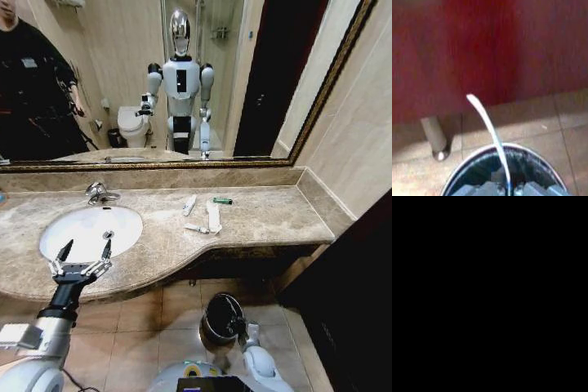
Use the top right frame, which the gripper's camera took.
Give me the depth of the trash bin at (476, 171). Reply in plain English.
Roughly 18.2in.
How far away from the viewer does the point at (472, 56) sit? Reply in plain English.
I'd say 19.6in.
The point at (535, 105) is how far from the camera? Reply in plain English.
32.5in from the camera.
I want to know how far the point at (471, 15) is from the trash bin at (476, 171). Reply in plain English.
I'd say 8.3in.
Could you check which is nearer to the camera, the point at (419, 110) or the point at (537, 35)? Reply in plain English.
The point at (537, 35) is nearer.
The point at (487, 2) is how far from the point at (537, 35)? Reply in plain English.
They're about 4.5in apart.
Tell me how far into the scene the point at (471, 15) sits, measured from the camera. Reply in plain English.
About 17.3in from the camera.
